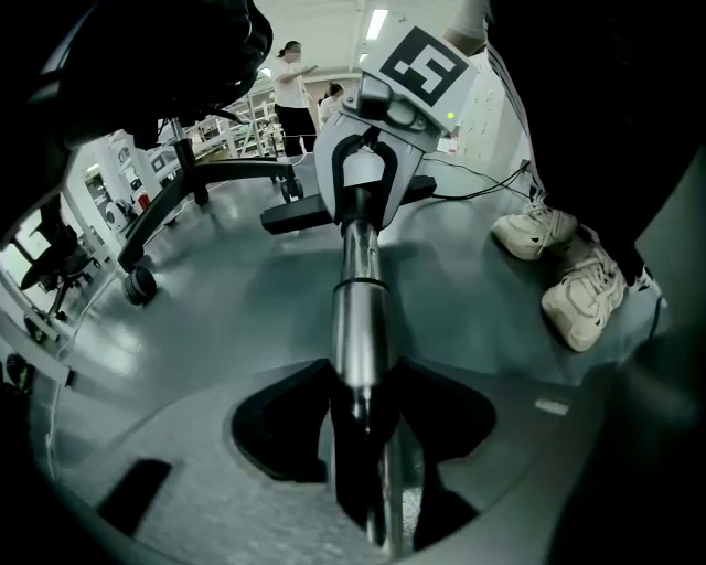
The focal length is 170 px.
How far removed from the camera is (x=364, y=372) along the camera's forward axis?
94 mm

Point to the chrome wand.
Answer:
(355,315)

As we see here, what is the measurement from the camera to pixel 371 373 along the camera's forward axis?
0.309 feet
